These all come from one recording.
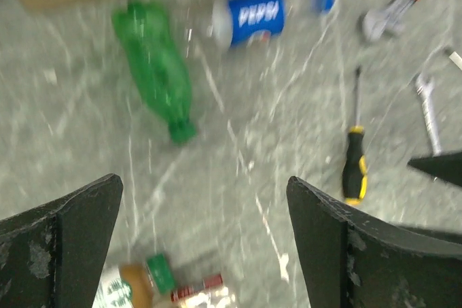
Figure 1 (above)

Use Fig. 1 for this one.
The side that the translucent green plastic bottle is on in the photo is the left.
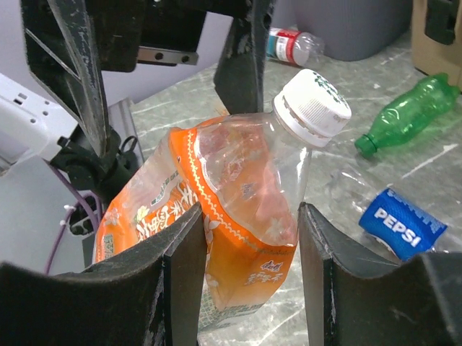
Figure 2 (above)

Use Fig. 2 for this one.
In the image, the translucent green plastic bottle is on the right.
